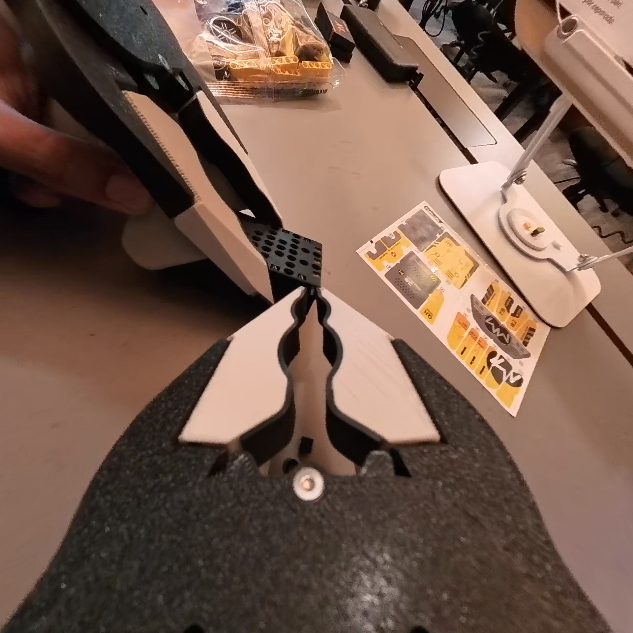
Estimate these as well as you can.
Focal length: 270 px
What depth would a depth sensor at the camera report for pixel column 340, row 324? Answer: approximately 10.5 cm
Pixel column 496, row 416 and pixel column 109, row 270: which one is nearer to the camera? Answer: pixel column 109, row 270
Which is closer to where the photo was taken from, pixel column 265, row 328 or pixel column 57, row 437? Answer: pixel column 265, row 328
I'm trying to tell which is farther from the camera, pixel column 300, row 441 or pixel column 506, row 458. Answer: pixel column 300, row 441
